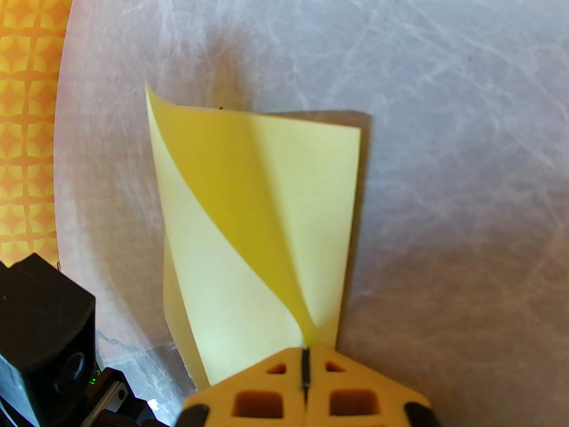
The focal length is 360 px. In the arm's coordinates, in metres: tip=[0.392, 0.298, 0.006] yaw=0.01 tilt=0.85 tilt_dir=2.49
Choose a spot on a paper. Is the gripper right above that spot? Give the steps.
Paper: pixel (257, 193)
Going straight down, the gripper lands at: (316, 346)
Error right in the image ≈ -0.015 m
Error up in the image ≈ 0.043 m
Image right, in the arm's axes = (cos(yaw), sin(yaw)) = (cos(0.01), sin(0.01)) = (1.000, 0.010)
Image up, in the arm's axes = (-sin(yaw), cos(yaw)) = (-0.010, 1.000)
Move = error right × image right + error up × image up = -0.015 × (1.000, 0.010) + 0.043 × (-0.010, 1.000) = (-0.015, 0.043) m
Target = tip + move = (0.392, 0.298) + (-0.015, 0.043) = (0.377, 0.341) m
Length of the move = √((-0.015)² + 0.043²) = 0.046 m
Lined up (within 0.02 m)? 0.046 ≥ 0.02, so no
